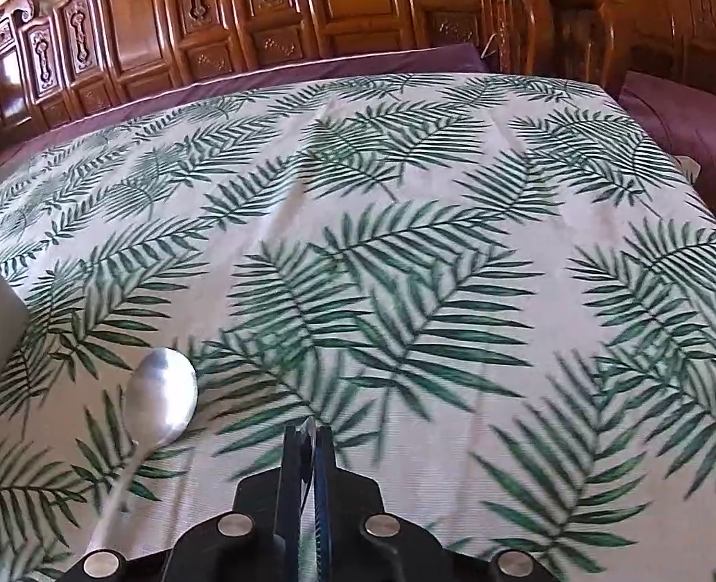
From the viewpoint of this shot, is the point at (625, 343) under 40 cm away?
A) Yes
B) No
A) Yes
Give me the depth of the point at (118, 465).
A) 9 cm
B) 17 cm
B) 17 cm
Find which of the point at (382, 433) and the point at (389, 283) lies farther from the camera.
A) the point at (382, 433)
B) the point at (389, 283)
B) the point at (389, 283)
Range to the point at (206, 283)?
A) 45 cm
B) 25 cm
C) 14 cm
B) 25 cm
